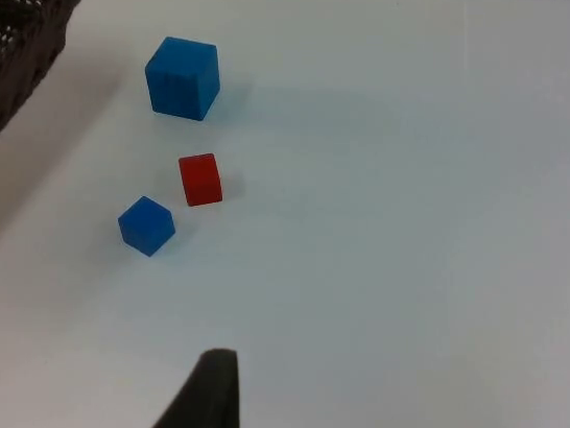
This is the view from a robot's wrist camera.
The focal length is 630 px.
Input: Along the viewing direction, how far away is the spot at (193, 319)?
Output: Somewhere near 17.7 in.
Input: Compute the depth of the spot at (190, 253) in camera coordinates.
Output: Roughly 19.3 in.
Input: Give the range difference of the spot at (112, 99) relative to the spot at (468, 276).
Output: Estimated 5.6 in.
